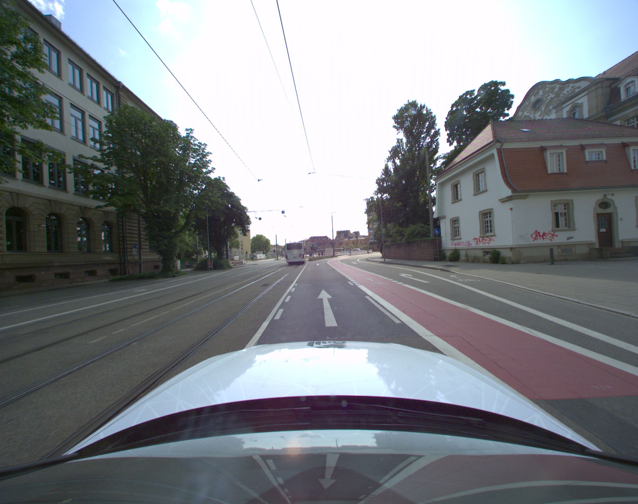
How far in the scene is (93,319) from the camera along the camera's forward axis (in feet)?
22.0

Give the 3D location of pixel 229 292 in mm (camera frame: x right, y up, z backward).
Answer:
(-4083, -1794, -10395)

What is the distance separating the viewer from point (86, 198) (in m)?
20.4

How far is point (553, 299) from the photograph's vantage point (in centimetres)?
652

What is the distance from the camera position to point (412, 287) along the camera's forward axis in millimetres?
9101

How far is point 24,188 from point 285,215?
59.2 feet

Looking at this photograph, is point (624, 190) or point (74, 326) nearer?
point (74, 326)

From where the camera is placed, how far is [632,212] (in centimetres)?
1527

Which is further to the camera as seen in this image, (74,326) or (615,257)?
(615,257)

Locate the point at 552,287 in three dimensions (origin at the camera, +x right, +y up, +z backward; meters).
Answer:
(7.55, -1.20, -7.86)

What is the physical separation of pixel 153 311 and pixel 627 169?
27084 mm

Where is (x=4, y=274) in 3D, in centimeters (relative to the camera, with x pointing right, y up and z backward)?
(-1944, -141, -1456)

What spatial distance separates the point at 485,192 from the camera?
57.1ft

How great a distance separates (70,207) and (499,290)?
28.7 metres

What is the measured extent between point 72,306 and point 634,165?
31.7 m

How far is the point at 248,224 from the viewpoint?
35.6m

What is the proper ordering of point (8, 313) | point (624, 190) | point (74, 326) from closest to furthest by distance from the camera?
point (74, 326)
point (8, 313)
point (624, 190)

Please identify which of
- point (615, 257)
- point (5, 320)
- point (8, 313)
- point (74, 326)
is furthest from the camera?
point (615, 257)

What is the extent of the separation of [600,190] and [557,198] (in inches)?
112

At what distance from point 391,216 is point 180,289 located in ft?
101

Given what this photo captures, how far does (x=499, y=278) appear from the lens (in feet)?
34.3

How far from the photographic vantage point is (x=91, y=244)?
20844 millimetres
